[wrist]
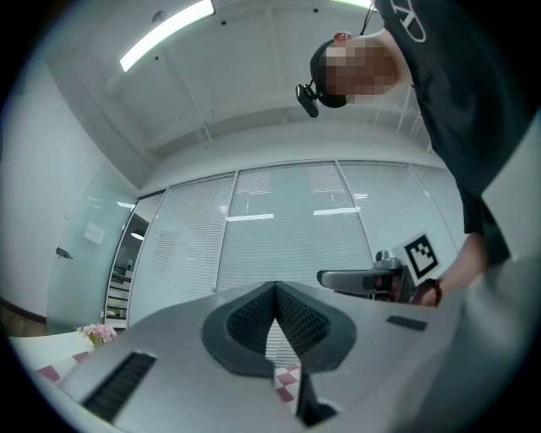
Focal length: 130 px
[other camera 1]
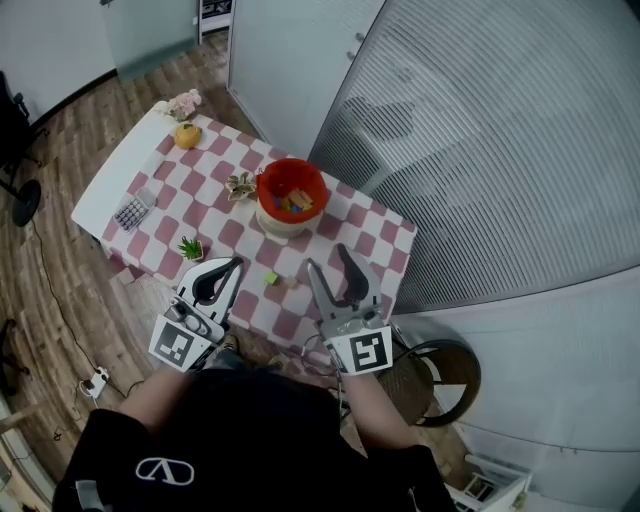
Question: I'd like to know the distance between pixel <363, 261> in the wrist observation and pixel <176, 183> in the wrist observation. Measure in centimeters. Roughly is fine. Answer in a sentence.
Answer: The straight-line distance between pixel <363, 261> in the wrist observation and pixel <176, 183> in the wrist observation is 218 centimetres.

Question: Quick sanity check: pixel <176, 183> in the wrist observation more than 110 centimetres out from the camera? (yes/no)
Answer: yes

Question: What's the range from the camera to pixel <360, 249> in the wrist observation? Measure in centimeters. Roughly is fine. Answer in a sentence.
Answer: The range from the camera to pixel <360, 249> in the wrist observation is 76 centimetres.

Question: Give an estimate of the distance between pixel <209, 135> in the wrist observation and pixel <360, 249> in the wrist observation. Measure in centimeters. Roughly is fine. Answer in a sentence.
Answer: A straight line from pixel <209, 135> in the wrist observation to pixel <360, 249> in the wrist observation would be 221 centimetres long.

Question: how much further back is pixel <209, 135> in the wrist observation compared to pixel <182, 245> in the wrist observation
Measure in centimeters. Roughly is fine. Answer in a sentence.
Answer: The depth offset of pixel <209, 135> in the wrist observation relative to pixel <182, 245> in the wrist observation is 55 centimetres.

